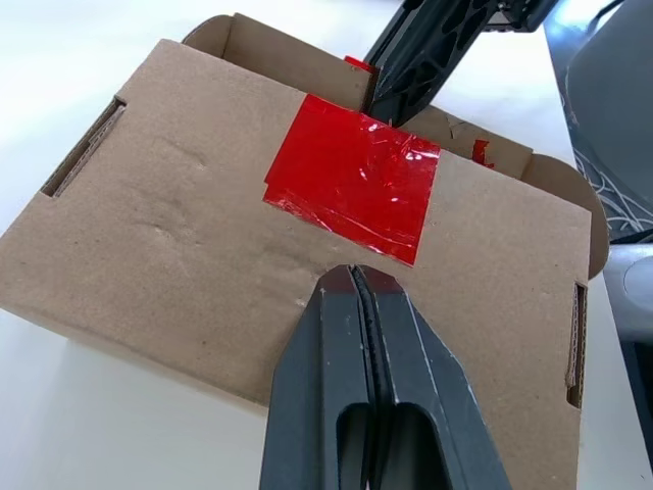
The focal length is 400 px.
from the camera's view, the cardboard at 150,250 is, relative to the red tape, on the left.
For the cardboard at 150,250 versus the red tape in the camera frame, the vertical direction is down.
